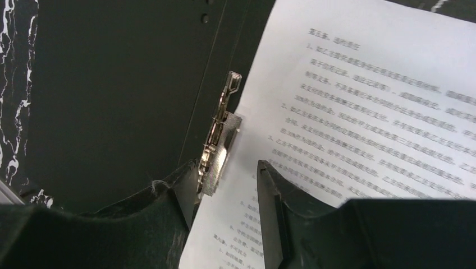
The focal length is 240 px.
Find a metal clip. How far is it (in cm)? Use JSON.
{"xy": [227, 121], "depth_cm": 19.3}
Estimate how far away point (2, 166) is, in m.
0.365
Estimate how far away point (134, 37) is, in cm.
23.0
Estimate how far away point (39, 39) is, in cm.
28.8
